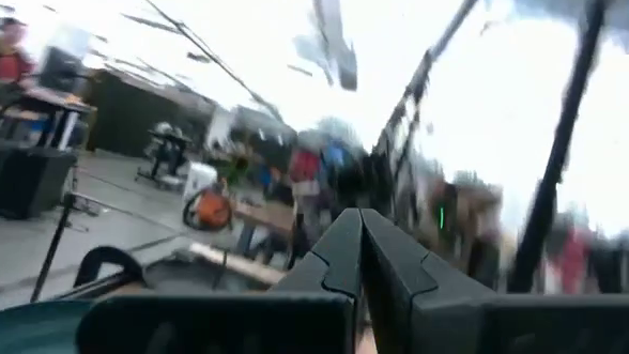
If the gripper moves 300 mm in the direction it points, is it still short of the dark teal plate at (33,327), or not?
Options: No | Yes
No
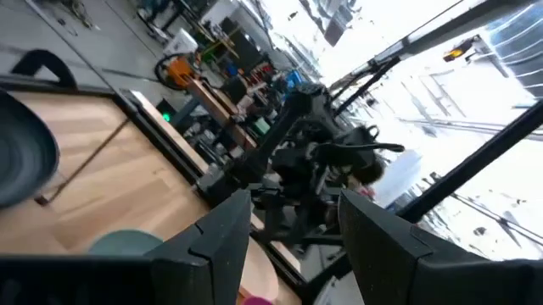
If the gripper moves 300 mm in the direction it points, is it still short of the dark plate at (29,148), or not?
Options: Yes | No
No
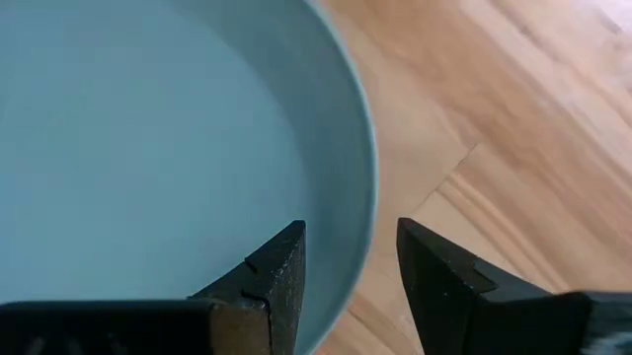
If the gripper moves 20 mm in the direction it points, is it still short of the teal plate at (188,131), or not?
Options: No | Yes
Yes
